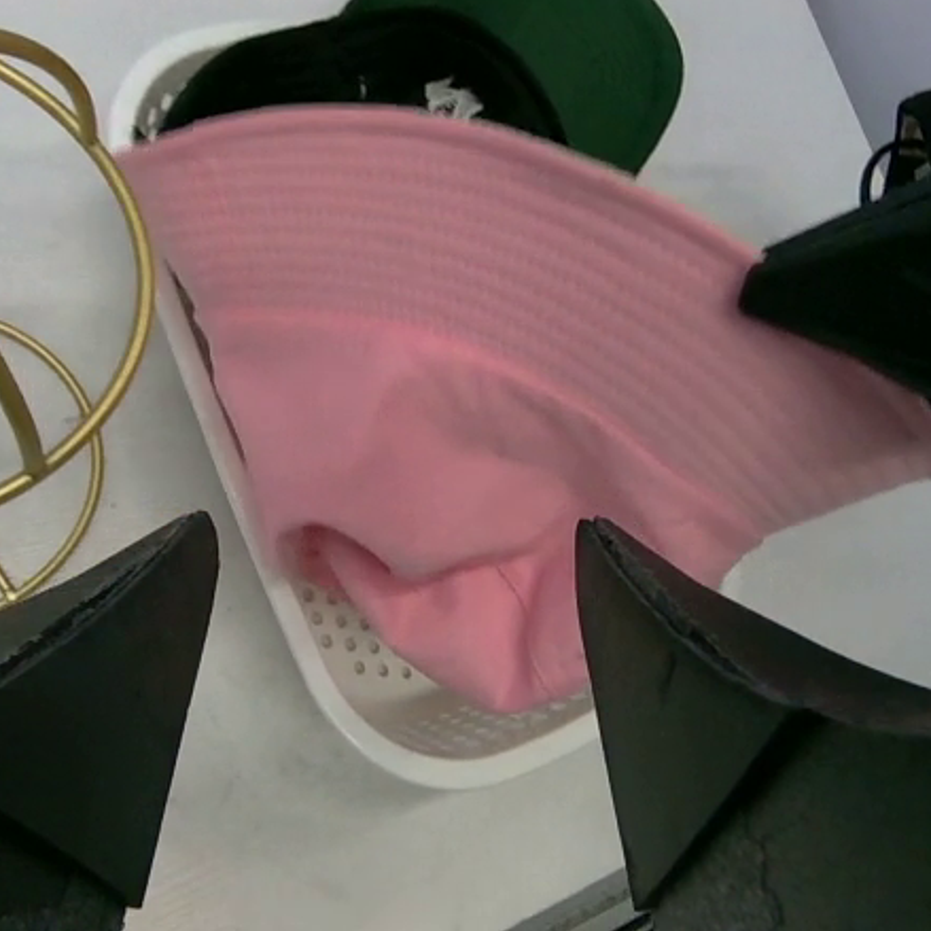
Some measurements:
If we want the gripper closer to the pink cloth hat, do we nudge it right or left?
right
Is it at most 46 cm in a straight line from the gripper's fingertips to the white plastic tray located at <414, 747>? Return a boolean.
true
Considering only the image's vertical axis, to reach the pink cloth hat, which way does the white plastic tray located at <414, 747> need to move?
up
